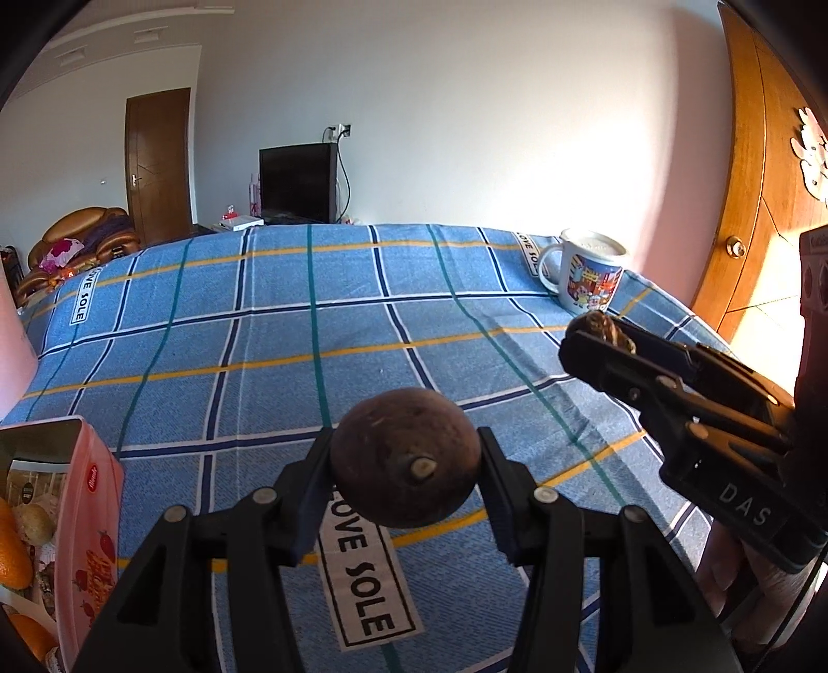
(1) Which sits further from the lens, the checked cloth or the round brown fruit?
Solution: checked cloth
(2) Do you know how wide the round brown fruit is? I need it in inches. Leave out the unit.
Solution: 1.9
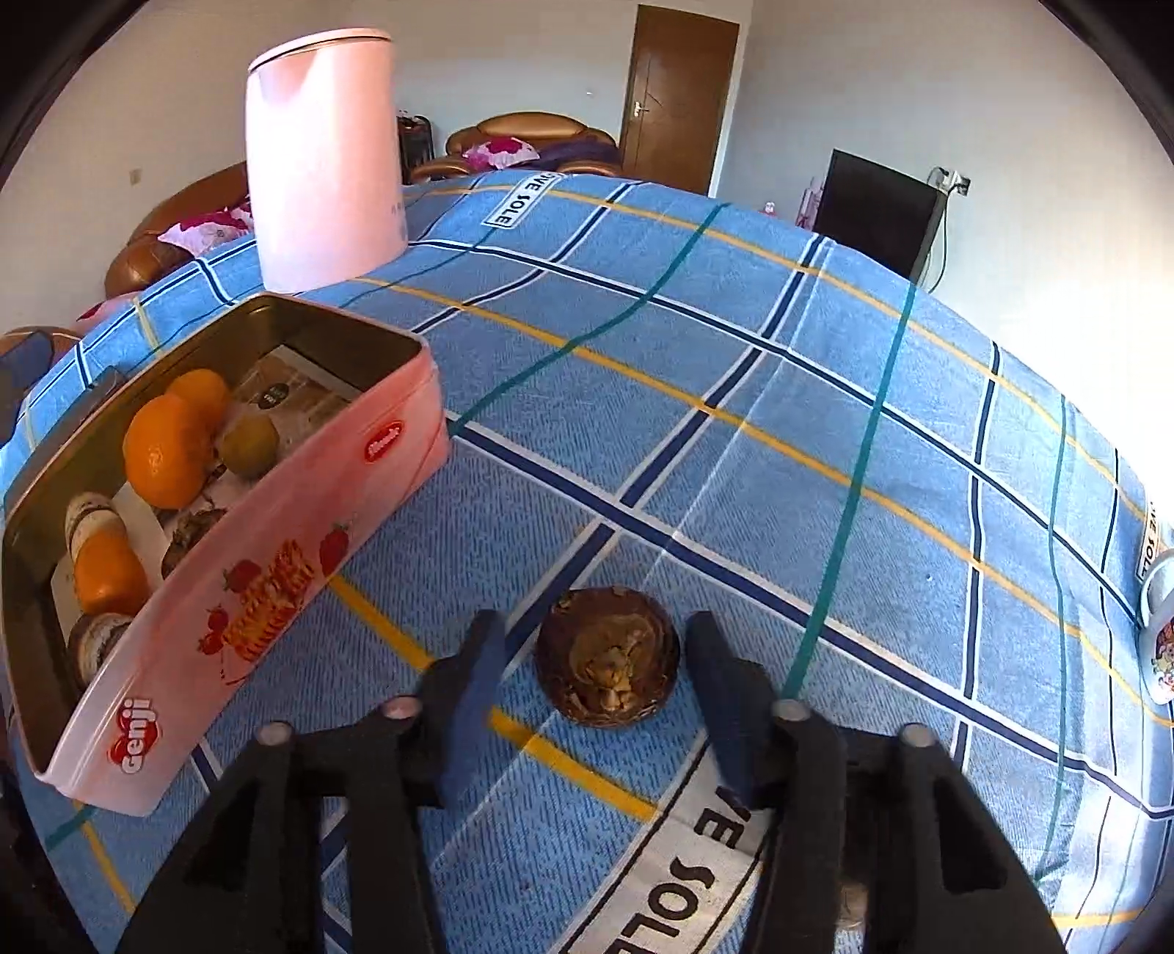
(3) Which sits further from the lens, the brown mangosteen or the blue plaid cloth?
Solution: blue plaid cloth
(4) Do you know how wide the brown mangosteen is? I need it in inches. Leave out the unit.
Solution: 1.5
